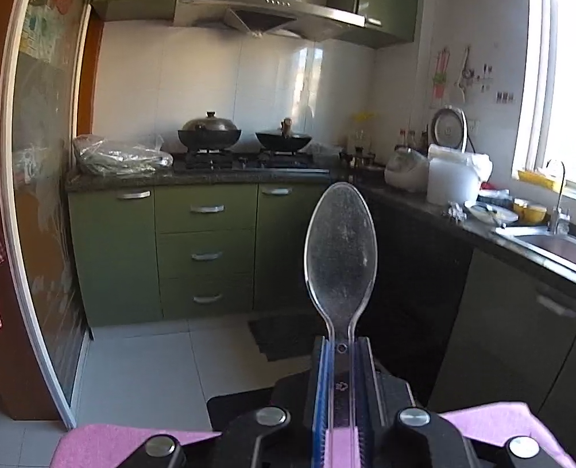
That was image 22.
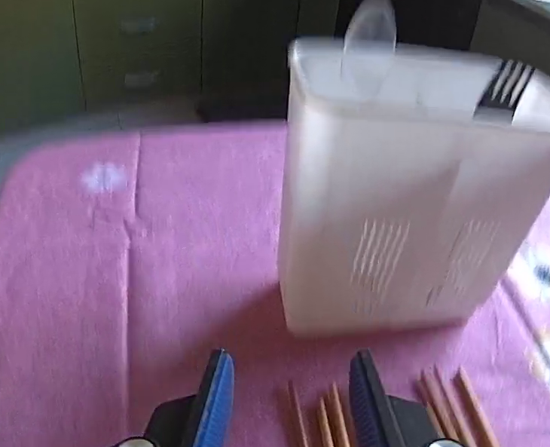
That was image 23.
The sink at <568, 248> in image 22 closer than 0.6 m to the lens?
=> No.
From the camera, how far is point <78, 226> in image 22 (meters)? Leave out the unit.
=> 1.38
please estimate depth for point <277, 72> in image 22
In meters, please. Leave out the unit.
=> 1.99
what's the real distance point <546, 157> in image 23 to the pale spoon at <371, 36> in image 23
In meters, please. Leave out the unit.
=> 0.10
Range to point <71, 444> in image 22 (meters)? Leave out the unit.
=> 0.29
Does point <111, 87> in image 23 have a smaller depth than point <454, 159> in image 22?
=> No.
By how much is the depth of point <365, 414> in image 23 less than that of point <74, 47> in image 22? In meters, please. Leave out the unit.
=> 1.16
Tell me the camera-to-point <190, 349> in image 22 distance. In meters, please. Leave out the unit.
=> 1.59
